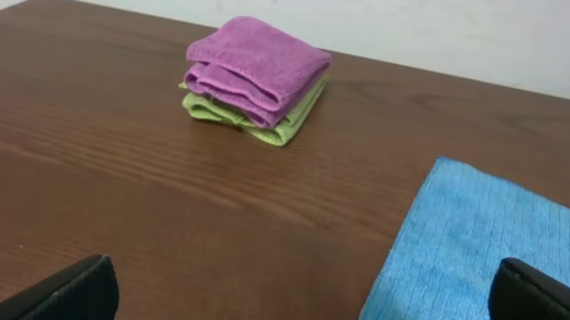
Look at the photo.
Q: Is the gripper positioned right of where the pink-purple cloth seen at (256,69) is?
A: Yep.
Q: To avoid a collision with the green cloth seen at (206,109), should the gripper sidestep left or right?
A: right
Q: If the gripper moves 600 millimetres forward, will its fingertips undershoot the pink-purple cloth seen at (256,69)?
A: Nope.
